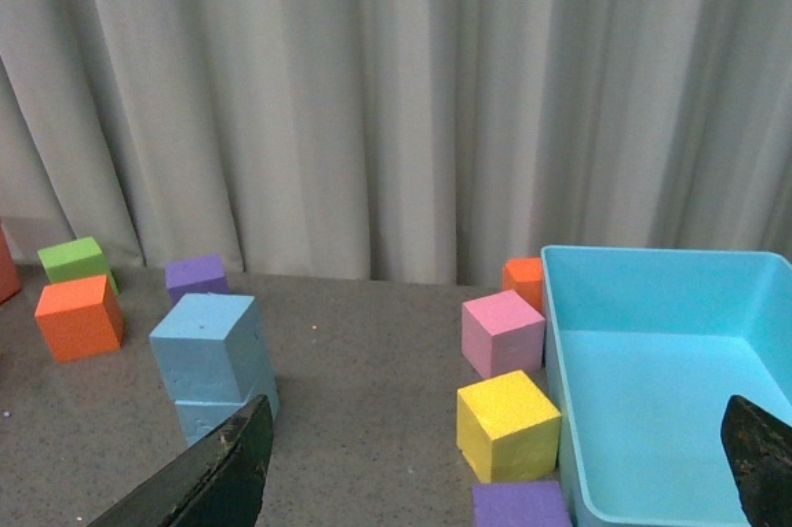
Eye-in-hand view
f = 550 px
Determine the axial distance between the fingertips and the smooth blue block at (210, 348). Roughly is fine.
240 mm
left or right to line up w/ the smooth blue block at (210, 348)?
left
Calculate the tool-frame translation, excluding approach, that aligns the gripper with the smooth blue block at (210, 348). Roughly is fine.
174 mm to the left, 164 mm down
